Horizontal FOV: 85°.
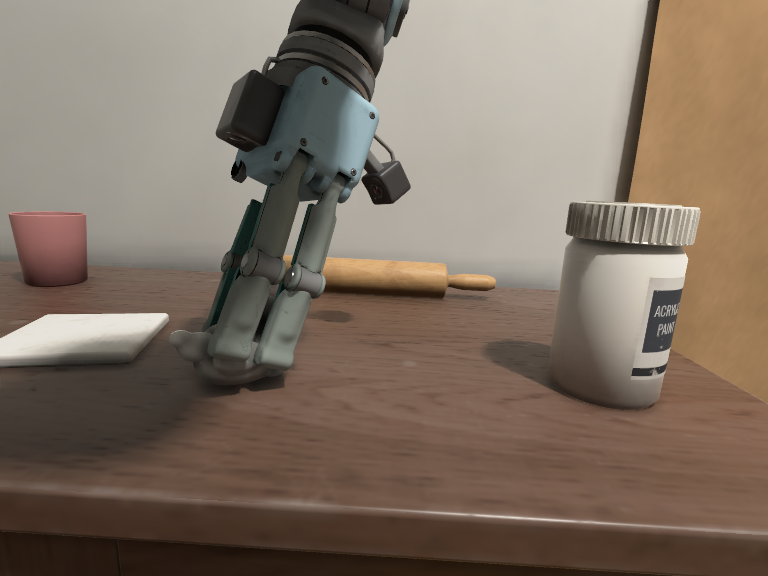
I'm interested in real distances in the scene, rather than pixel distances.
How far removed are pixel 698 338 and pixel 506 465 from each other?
52.1cm

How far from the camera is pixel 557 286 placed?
1.880 feet

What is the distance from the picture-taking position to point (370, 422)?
0.216m

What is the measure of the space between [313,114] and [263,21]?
0.386 m

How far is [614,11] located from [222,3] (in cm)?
46.8

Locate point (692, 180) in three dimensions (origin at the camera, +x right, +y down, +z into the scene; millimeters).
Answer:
(381, -133, 522)

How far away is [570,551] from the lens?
158 mm

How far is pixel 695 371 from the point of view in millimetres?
304

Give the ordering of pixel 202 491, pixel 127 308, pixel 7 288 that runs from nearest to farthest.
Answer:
pixel 202 491
pixel 127 308
pixel 7 288

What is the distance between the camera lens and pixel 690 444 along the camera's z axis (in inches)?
8.27

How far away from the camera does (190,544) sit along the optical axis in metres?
0.177

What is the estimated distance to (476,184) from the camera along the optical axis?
1.795 feet

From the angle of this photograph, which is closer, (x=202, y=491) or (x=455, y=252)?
(x=202, y=491)

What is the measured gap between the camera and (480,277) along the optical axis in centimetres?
47.5

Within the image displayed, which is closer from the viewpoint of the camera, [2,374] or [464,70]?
[2,374]

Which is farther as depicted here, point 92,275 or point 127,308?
point 92,275

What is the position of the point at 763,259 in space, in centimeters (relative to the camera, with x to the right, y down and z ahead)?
(48.5, -3.6, 53.9)

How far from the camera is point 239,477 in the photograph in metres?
0.170

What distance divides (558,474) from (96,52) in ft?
2.191

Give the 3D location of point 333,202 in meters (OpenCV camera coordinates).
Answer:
(-0.029, -0.049, 0.243)

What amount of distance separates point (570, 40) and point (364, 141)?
0.411m

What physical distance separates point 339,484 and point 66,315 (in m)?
0.288

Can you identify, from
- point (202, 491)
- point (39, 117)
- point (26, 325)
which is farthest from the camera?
point (39, 117)
